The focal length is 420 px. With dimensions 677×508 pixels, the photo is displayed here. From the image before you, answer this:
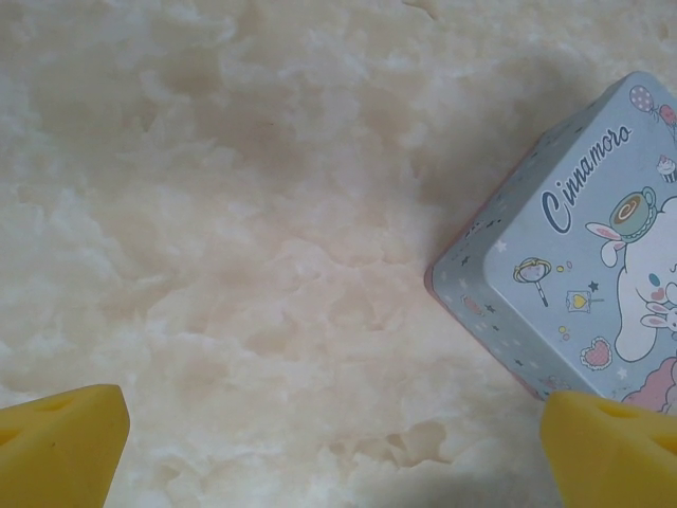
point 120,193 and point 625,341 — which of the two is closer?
point 625,341

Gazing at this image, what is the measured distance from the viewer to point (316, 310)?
0.851 ft

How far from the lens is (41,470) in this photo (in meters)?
0.069

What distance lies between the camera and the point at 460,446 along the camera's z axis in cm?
26.5

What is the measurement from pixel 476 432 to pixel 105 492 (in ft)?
0.783

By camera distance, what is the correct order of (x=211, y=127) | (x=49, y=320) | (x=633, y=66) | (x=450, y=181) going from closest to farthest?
(x=49, y=320) < (x=211, y=127) < (x=450, y=181) < (x=633, y=66)

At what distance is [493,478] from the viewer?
26.6 centimetres

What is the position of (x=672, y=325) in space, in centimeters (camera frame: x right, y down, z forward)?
(18.4, 3.7, 22.1)

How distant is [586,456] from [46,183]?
279 mm

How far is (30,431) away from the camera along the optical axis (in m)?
0.070

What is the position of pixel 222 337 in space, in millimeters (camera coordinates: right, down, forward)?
(-64, 47, 245)

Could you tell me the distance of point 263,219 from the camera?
261mm

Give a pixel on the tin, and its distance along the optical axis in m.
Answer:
[592,275], 0.215 m

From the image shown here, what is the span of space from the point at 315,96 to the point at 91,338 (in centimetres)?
20.4

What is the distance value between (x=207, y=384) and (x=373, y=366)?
101 millimetres

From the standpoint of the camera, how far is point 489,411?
0.273 m

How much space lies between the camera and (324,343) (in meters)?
0.257

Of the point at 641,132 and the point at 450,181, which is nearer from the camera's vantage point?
the point at 641,132
